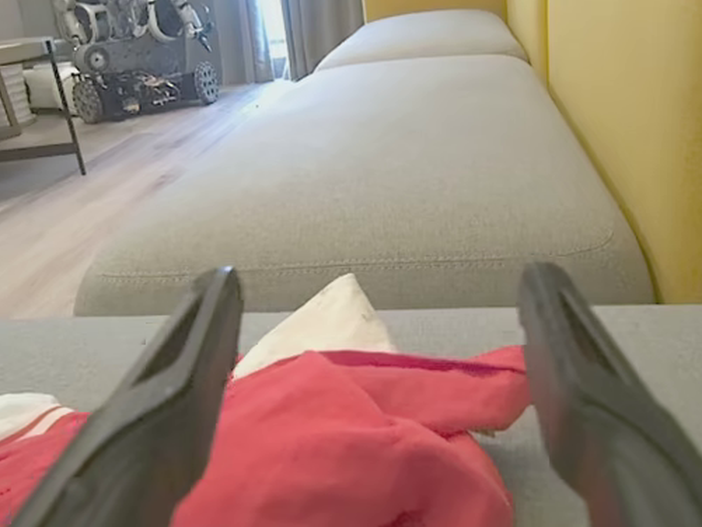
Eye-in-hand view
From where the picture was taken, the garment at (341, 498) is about 21.2 cm away.
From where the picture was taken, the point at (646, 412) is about 7.7 cm away.
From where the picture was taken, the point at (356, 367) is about 26.6 cm away.
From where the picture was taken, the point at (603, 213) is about 65.6 cm away.
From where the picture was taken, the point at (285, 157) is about 86.1 cm away.
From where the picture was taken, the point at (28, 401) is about 34.6 cm away.
